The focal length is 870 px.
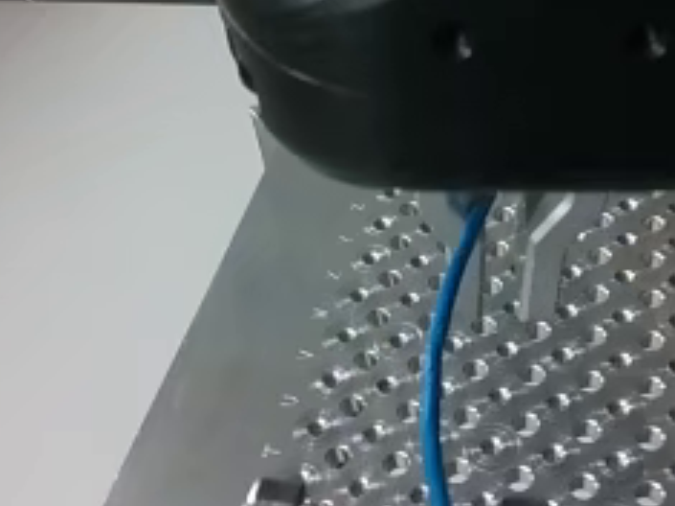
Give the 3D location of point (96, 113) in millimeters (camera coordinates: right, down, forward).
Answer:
(-439, -256, 1666)

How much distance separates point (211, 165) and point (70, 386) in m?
0.460

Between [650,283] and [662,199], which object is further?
[662,199]

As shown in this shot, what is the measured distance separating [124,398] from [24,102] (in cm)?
75.8

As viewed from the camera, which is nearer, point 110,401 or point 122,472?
point 122,472

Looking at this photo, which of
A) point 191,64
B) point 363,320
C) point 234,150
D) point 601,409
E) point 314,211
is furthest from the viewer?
point 191,64

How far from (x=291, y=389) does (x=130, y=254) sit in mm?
1136

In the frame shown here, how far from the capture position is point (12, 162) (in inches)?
63.13

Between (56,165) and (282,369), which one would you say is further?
(56,165)

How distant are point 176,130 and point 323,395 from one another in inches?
53.02

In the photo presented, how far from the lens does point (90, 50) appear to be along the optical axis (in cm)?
181.3

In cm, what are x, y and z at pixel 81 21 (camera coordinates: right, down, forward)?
(-52.8, -48.2, 189.5)

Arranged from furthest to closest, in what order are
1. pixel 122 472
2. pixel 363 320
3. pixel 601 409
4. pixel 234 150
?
1. pixel 234 150
2. pixel 363 320
3. pixel 122 472
4. pixel 601 409

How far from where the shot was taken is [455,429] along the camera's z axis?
28.7 cm

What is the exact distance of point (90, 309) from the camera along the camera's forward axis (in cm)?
133.8

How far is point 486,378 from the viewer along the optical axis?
29.9 cm

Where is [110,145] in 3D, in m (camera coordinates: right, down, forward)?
(-0.397, -0.190, 1.597)

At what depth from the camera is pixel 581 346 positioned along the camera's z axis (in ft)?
0.988

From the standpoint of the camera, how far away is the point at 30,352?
129.8 cm

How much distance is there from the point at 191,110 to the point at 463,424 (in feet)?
4.626

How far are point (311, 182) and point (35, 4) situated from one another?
1783mm

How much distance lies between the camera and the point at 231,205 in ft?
4.761

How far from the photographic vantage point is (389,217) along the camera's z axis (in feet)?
1.206
